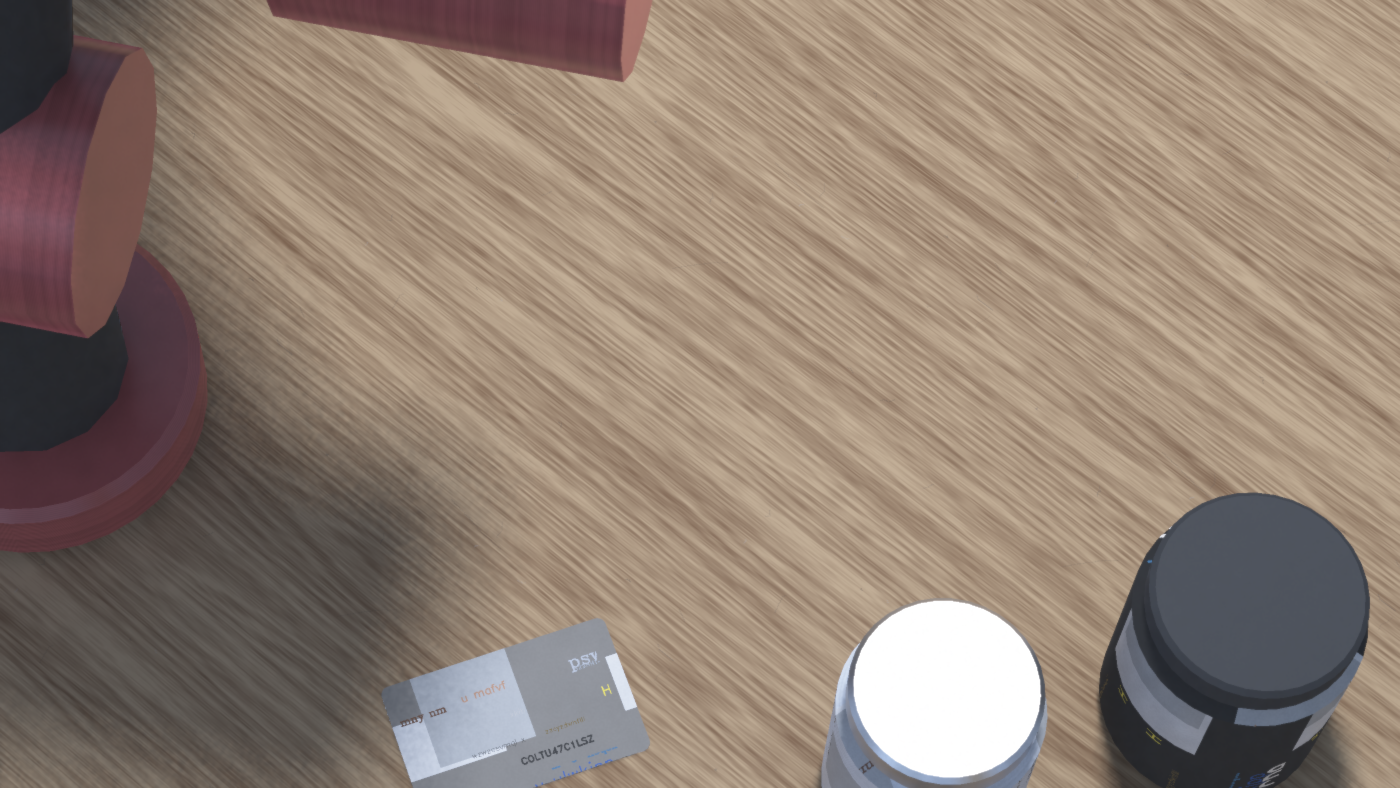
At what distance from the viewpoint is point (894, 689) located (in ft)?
3.772

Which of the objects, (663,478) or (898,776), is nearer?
(898,776)

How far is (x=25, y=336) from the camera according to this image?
116.7cm

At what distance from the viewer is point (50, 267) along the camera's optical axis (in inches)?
42.72

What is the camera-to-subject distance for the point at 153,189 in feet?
4.372

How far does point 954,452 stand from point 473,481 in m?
0.181

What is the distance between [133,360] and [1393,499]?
473mm

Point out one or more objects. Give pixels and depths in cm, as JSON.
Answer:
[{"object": "jar", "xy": [1235, 644], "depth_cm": 115.3}]

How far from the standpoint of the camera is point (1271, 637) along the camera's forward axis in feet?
3.787

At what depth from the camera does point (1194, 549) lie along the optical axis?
116.7 cm

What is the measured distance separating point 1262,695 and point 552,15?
14.13 inches

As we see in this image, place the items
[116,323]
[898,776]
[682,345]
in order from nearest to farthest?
[898,776] < [116,323] < [682,345]

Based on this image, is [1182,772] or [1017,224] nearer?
[1182,772]

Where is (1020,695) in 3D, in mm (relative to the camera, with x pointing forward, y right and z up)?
(1150, 107, -101)

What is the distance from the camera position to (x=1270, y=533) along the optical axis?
1.170m

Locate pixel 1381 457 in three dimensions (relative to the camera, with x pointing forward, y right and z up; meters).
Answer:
(1.302, 0.258, -0.024)

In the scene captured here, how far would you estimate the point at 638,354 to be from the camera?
1.309 metres

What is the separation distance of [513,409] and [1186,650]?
28.7 centimetres
